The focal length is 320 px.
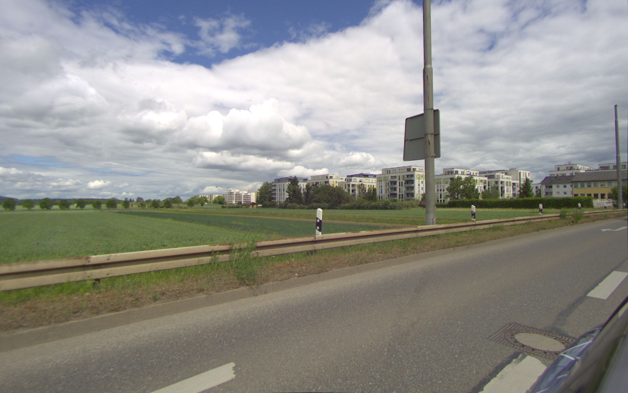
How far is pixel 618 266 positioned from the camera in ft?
24.0

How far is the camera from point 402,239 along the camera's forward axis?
869 cm

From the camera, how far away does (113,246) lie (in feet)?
52.7

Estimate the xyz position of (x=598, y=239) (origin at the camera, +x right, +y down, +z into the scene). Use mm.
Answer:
(10586, 1660, 11903)

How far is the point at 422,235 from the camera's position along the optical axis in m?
9.37

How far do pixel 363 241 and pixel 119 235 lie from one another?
20874mm

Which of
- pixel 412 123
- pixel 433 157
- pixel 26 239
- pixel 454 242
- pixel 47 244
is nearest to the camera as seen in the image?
pixel 454 242

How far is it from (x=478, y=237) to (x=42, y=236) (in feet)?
82.8

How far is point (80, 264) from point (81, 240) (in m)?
10.0

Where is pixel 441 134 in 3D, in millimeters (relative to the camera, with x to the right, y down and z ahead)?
(4217, -1792, 10394)

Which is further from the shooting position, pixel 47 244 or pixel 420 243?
pixel 47 244

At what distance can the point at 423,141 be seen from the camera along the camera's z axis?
10980mm

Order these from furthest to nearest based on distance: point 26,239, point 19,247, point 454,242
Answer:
1. point 26,239
2. point 19,247
3. point 454,242

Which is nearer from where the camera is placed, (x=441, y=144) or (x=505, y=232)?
(x=441, y=144)

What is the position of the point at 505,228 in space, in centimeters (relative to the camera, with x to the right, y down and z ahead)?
(776, 135, 1287)

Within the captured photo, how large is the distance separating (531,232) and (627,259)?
5126mm

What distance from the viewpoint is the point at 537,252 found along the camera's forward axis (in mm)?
9045

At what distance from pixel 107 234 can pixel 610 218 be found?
37.0 m

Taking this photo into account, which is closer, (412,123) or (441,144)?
(441,144)

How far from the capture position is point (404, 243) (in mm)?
8111

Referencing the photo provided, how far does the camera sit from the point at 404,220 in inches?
1864

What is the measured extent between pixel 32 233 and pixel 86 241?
790 cm

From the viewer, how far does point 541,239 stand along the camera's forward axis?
11802 mm
